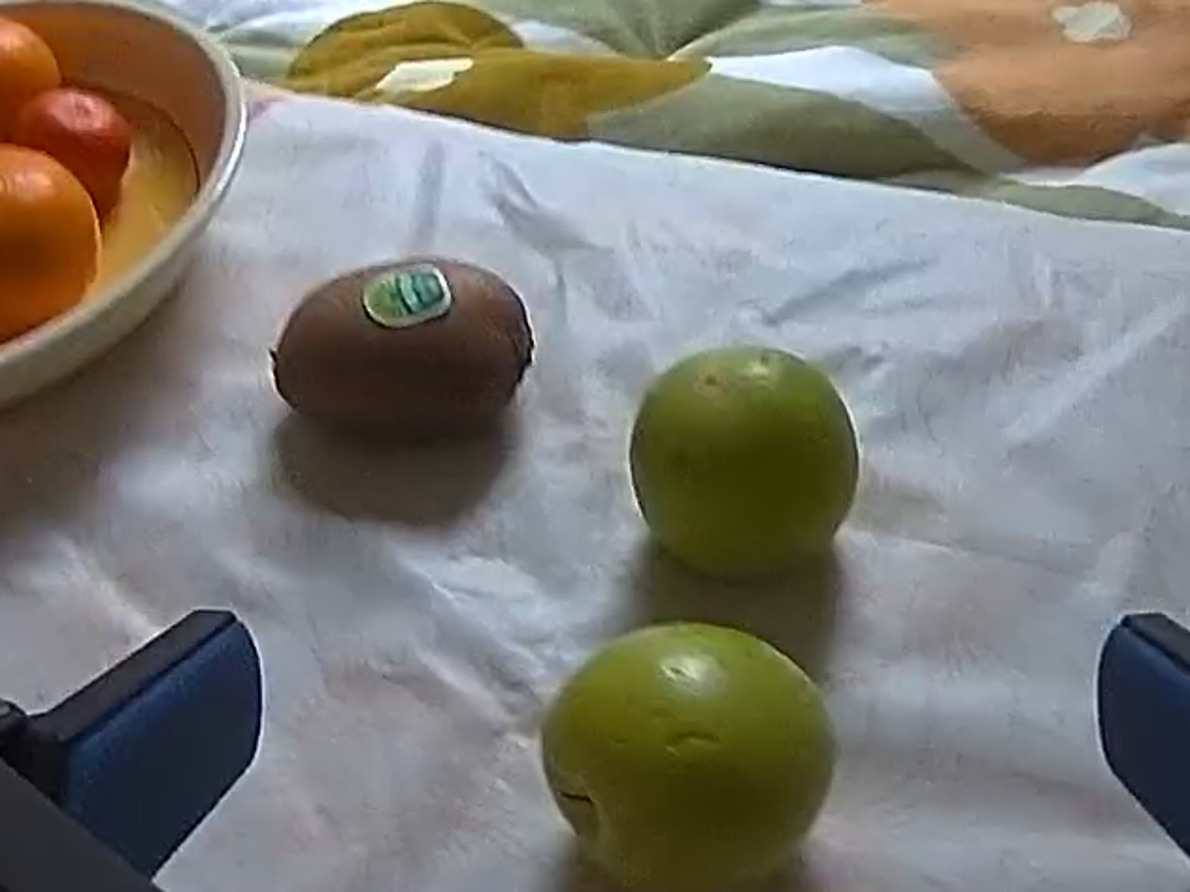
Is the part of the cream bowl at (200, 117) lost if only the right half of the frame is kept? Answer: Yes
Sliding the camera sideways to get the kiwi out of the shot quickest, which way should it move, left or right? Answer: Right
